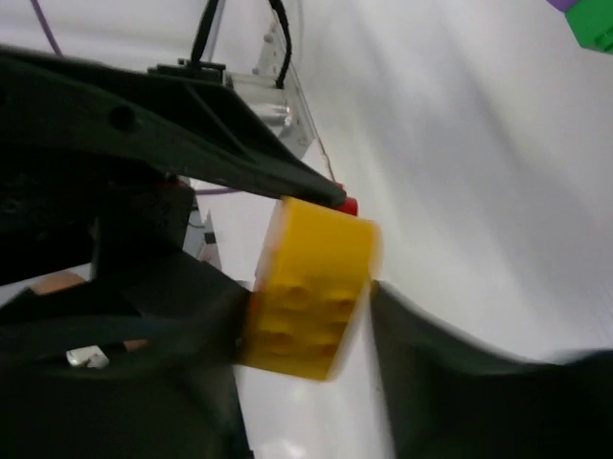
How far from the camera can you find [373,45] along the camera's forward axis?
0.354 meters

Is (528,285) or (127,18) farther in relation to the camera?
(127,18)

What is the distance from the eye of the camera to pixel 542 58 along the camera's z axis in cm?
22.3

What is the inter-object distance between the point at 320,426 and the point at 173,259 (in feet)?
1.337

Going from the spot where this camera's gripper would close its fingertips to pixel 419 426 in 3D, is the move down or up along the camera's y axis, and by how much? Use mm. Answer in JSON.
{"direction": "down", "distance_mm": 20}

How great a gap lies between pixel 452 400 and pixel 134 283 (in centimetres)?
14.9

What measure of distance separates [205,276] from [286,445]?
0.545m

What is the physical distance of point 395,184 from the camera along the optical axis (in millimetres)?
346

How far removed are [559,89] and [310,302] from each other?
0.206 m

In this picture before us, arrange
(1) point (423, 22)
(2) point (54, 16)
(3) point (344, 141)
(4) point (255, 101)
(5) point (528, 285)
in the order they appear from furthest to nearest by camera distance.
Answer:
(2) point (54, 16) → (4) point (255, 101) → (3) point (344, 141) → (1) point (423, 22) → (5) point (528, 285)

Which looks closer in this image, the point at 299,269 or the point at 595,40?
the point at 299,269

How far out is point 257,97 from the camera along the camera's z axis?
18.68 inches

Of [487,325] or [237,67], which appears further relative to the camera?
[237,67]

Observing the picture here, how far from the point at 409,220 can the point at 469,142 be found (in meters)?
0.087

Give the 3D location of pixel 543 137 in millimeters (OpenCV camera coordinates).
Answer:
(140, -59, 227)

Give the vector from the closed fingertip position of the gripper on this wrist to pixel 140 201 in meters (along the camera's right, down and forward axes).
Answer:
(-0.075, -0.036, 0.020)

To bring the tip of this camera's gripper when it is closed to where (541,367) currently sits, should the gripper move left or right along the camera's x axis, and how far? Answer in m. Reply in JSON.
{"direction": "right", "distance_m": 0.028}

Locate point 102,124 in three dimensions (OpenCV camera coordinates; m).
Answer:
(-0.065, -0.033, 0.114)

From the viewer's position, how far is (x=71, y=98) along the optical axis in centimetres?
10.7

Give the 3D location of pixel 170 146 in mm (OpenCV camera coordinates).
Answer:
(-47, -29, 124)

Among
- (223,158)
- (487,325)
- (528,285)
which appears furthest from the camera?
(487,325)

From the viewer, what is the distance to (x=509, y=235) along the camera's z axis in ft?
0.831

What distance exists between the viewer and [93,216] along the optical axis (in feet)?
0.507

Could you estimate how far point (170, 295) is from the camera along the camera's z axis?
6.60 inches

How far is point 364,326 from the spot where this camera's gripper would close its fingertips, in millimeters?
270

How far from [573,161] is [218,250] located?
78.7 centimetres

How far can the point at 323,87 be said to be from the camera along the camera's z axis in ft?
1.437
